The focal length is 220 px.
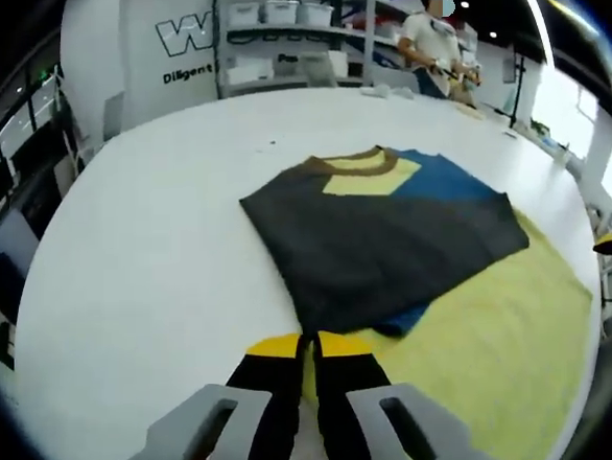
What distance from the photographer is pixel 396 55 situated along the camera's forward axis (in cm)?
240.4

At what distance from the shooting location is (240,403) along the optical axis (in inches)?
2.03

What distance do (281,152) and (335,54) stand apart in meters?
2.25

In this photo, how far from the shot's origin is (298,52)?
2.01 meters

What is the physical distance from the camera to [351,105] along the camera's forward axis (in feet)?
1.90

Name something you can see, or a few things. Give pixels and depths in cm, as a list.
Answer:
- broad white round desk (157, 222): 19.9 cm

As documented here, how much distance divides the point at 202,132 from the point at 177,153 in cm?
10.4

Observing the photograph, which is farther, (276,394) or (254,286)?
(254,286)

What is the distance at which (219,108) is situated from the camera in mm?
588

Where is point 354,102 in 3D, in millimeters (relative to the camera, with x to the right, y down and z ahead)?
(151, -398, 603)

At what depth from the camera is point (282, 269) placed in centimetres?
15.3

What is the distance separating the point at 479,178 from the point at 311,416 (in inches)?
15.70

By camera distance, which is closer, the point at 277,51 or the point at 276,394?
the point at 276,394

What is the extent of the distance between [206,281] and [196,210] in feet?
0.30

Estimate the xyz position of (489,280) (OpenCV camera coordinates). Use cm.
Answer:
(16.2, 4.4, 14.3)

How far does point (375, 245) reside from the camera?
170 mm

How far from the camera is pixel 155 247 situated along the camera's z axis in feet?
0.57

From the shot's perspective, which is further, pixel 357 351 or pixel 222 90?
pixel 222 90
